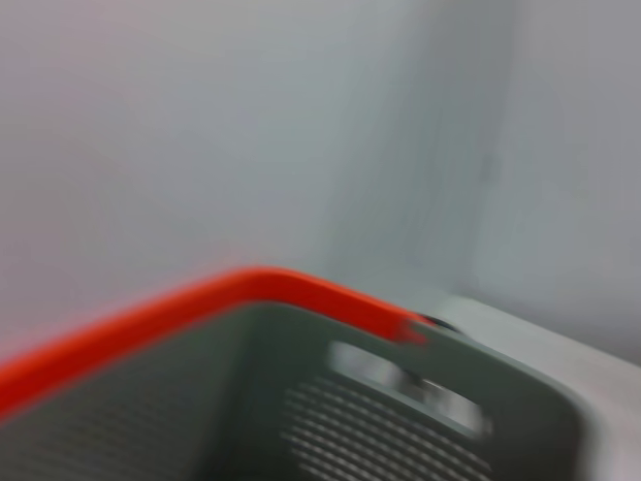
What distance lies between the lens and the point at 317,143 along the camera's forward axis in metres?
0.486

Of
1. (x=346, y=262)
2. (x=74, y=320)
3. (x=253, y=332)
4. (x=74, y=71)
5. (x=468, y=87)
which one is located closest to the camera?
(x=74, y=71)

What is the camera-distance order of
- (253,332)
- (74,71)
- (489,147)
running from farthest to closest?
(489,147) → (253,332) → (74,71)

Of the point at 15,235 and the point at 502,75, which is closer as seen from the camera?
the point at 15,235

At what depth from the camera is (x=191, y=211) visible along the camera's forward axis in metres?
0.393

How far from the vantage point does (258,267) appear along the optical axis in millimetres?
455

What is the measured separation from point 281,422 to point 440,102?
1.176 ft

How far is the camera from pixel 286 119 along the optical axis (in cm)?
44.4

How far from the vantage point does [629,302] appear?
0.840 metres

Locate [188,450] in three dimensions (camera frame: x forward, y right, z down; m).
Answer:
(0.445, -0.093, 0.148)

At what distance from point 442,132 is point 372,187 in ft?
0.458

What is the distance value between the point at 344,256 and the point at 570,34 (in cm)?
45.7

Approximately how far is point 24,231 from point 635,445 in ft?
2.044

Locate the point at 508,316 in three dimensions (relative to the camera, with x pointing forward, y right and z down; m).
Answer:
(0.881, 0.261, 0.106)

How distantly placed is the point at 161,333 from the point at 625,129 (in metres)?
0.660

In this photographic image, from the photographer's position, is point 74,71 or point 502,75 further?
point 502,75

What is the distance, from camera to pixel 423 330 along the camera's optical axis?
422 millimetres

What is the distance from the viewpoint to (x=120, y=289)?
36.5 cm

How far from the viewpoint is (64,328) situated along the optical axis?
0.341m

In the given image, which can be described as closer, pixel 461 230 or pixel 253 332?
pixel 253 332

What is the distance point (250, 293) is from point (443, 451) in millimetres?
171

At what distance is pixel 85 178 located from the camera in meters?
0.322

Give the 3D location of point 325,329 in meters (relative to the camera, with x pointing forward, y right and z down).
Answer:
(0.454, 0.004, 0.065)
